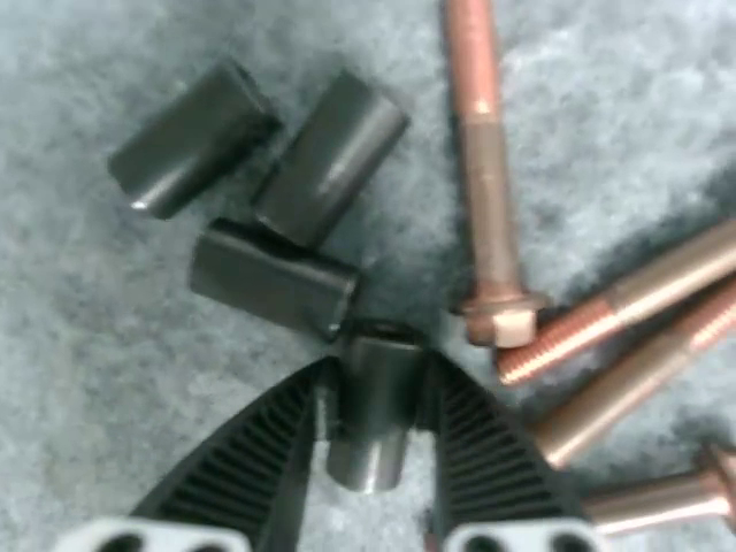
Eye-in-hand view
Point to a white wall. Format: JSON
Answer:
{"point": null}
What's the 3D distance point [589, 46] to point [539, 428], in centimeters? Format: JSON
Answer:
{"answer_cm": 7}
What is the depth value of point [201, 469], in centimeters? Format: JSON
Answer:
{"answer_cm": 9}
Find the distance between the black sleeve near [370, 415] and the camera. [centimeters] Format: JSON
Answer:
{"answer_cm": 10}
